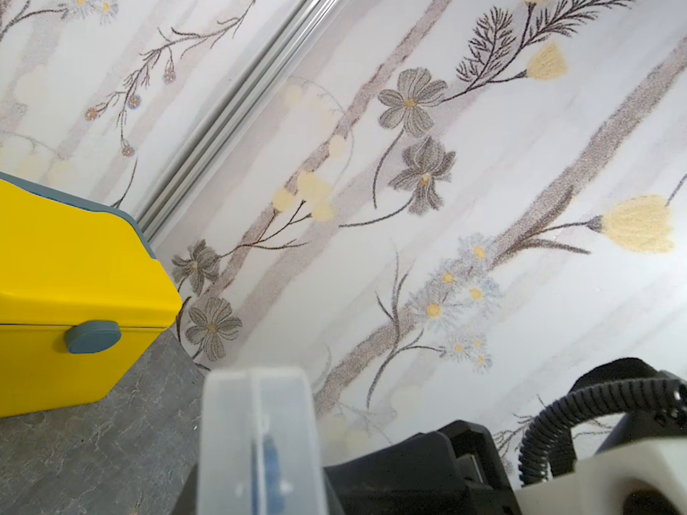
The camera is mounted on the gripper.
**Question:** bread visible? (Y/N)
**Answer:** N

